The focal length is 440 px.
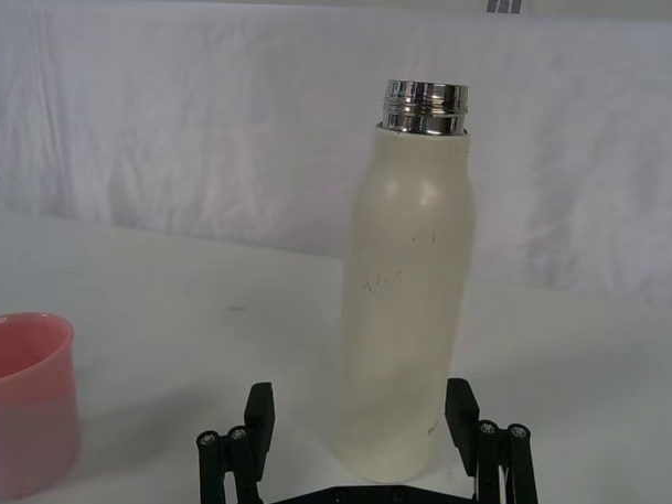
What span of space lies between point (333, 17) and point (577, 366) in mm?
480

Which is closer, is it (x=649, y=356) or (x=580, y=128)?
(x=649, y=356)

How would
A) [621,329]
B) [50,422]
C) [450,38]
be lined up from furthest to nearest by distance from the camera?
1. [450,38]
2. [621,329]
3. [50,422]

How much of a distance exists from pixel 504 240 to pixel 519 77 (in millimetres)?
207

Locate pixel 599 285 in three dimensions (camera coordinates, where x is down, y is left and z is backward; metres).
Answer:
(0.045, -0.358, -0.579)

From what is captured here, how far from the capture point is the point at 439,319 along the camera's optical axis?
216 mm

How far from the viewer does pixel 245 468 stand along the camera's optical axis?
14.2 cm

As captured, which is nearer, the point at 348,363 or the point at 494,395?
the point at 348,363

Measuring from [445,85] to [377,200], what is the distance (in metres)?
0.059

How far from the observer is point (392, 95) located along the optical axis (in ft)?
0.655

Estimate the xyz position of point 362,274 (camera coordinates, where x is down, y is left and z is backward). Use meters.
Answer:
(0.011, -0.013, -0.219)

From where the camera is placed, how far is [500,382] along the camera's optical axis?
0.359 meters

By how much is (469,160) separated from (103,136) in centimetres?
54.0

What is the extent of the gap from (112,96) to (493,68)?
532 mm

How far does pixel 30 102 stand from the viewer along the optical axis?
2.195 feet

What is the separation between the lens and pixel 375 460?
255 mm

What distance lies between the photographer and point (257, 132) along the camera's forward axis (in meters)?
0.608

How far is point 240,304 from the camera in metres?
0.456

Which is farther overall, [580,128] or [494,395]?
[580,128]

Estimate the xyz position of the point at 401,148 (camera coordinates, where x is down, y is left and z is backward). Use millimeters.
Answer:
(-47, -30, -198)

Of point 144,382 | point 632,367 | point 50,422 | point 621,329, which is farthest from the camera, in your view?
point 621,329

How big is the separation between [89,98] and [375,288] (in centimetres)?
62.8

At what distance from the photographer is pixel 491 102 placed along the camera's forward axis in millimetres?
530
